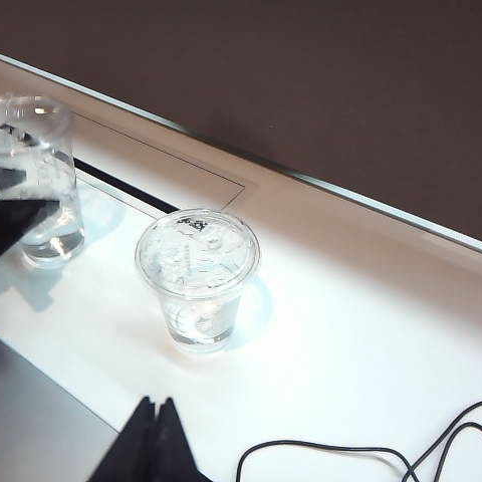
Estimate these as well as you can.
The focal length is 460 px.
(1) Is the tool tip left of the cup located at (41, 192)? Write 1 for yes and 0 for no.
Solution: 0
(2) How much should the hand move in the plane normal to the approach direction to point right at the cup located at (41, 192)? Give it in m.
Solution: left by 0.141 metres, down by 0.096 metres
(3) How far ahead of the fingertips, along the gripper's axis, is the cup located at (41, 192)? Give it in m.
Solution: around 0.305 metres
